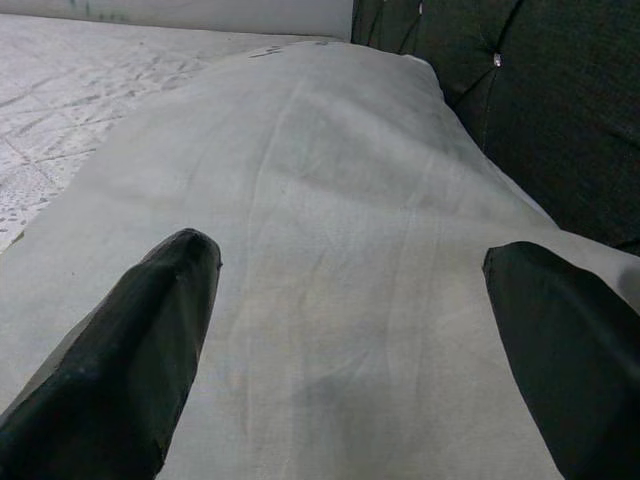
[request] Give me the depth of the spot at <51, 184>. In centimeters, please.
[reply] 48.2
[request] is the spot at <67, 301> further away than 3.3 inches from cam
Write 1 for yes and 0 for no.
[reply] 1
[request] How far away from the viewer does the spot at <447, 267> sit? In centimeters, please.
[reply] 15.4
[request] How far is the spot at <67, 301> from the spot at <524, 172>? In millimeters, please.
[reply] 328
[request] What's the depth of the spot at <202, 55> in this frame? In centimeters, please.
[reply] 103.2
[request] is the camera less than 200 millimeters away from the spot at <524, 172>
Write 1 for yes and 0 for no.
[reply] 0
